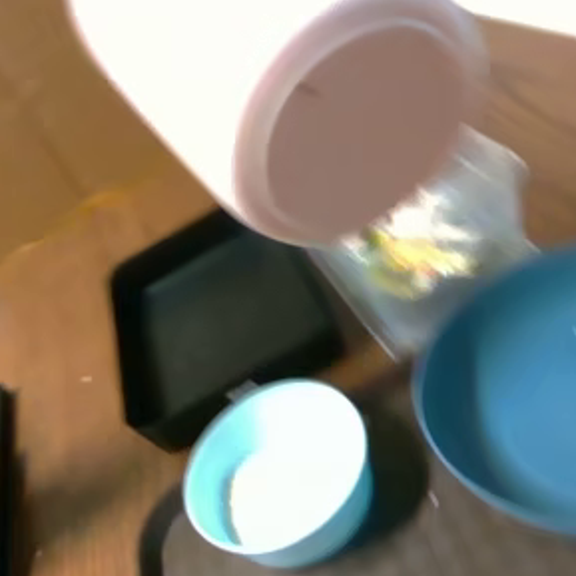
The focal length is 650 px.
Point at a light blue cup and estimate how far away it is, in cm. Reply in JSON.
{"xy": [295, 421], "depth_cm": 44.0}
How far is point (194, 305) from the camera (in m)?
0.65
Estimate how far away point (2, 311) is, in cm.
83.3
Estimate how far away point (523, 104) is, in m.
0.66
